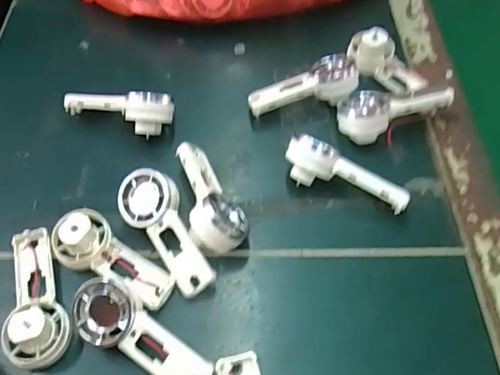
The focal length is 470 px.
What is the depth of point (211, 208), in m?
0.328
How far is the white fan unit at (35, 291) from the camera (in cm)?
30.9
